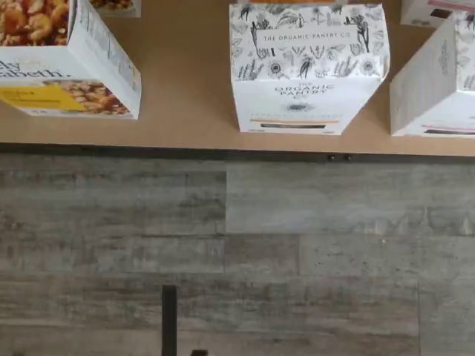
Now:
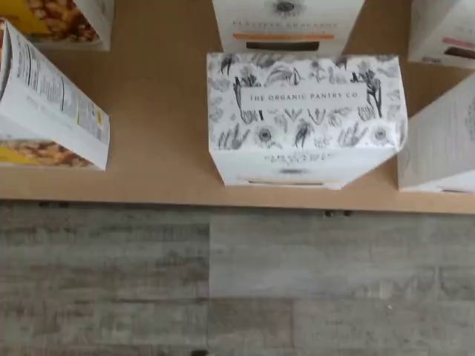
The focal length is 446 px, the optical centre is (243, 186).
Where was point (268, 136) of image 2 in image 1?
[278, 68]
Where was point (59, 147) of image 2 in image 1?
[105, 90]
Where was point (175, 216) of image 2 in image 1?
[196, 164]
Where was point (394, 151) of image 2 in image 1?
[380, 82]
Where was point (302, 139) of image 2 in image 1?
[305, 70]
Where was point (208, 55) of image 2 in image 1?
[230, 6]
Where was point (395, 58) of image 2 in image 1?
[380, 5]
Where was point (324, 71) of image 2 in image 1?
[323, 16]
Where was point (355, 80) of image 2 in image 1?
[347, 23]
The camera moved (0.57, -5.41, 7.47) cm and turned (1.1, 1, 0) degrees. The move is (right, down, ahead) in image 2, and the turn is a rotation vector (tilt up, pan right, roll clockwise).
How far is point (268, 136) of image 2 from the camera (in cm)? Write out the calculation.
Same point in image 1: (278, 68)
Lens distortion: small
With the camera's turn undone = (278, 68) rotated by (-1.1, -1, 0) degrees = (270, 77)
Disparity in y = 77 - 136 = -59 px
Pixels from centre = 77 - 186 = -109 px
Depth = (focal length * move down - pixels from centre * move ahead) / disparity = (446 * (-5.41) - (-109) * 7.47) / (-59) = (-2412.86 - (-814.23)) / (-59) = -1598.63 / (-59) = 27.1 cm
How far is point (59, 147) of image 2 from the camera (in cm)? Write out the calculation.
Same point in image 1: (105, 90)
Lens distortion: small
With the camera's turn undone = (105, 90) rotated by (-1.1, -1, 0) degrees = (97, 98)
Disparity in y = 98 - 147 = -49 px
Pixels from centre = 98 - 186 = -88 px
Depth = (focal length * move down - pixels from centre * move ahead) / disparity = (446 * (-5.41) - (-88) * 7.47) / (-49) = (-2412.86 - (-657.36)) / (-49) = -1755.5 / (-49) = 35.8 cm
